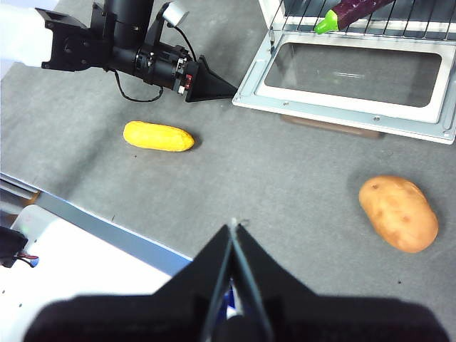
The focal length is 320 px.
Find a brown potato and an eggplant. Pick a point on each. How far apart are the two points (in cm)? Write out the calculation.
Brown potato: at (397, 212), depth ~ 33.8 cm
Eggplant: at (353, 13), depth ~ 41.3 cm
Difference across the image ~ 24.6 cm
Depth difference = 41.3 - 33.8 = 7.5 cm
Straight-line distance = sqrt(difference across the image**2 + depth difference**2) = sqrt(24.6**2 + 7.5**2) = 25.7 cm
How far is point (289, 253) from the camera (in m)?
0.413
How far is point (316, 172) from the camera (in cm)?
44.5
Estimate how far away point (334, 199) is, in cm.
42.2
